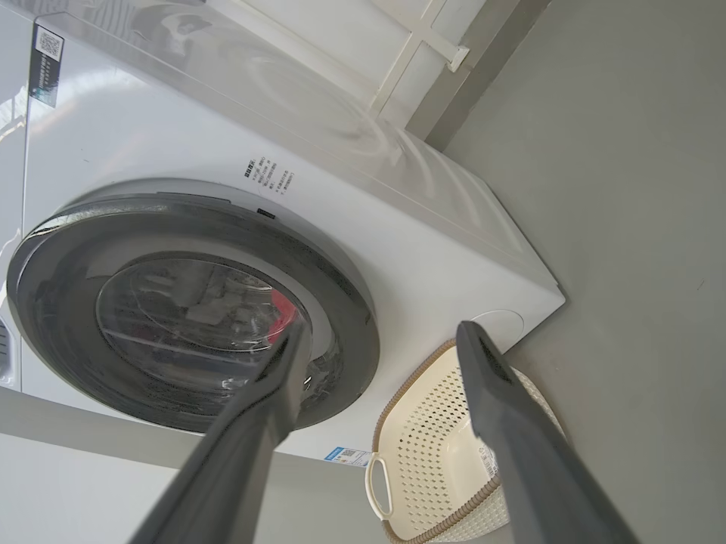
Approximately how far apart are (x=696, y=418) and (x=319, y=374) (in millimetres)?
469

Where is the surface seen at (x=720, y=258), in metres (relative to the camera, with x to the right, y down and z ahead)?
(0.422, -0.017, 0.421)

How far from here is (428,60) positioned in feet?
4.16

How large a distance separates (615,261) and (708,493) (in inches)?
12.37

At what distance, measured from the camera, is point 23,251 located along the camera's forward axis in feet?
1.31

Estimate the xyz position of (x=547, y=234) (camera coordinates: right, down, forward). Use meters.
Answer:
(0.337, -0.068, 0.679)

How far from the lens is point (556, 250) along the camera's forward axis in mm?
645

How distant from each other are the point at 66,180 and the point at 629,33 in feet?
3.05

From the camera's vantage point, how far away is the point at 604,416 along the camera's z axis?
0.46 meters

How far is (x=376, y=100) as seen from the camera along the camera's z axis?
49.66 inches

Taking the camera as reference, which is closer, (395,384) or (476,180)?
(395,384)

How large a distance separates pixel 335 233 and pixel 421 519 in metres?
0.47

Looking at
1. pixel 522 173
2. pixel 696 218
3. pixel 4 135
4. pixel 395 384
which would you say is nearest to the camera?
pixel 4 135

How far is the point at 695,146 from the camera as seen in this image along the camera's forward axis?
50.2cm

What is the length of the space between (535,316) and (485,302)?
96 millimetres

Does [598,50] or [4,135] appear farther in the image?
[598,50]

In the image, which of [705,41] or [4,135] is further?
[705,41]

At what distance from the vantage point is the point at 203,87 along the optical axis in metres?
0.39

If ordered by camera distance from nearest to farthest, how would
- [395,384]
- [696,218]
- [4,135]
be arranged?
[4,135] → [696,218] → [395,384]

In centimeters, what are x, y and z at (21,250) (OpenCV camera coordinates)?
(-36.9, -2.4, 39.9)

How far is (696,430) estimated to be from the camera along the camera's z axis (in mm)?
371

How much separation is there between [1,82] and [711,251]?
0.77 metres

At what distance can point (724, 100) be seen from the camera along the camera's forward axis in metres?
0.49
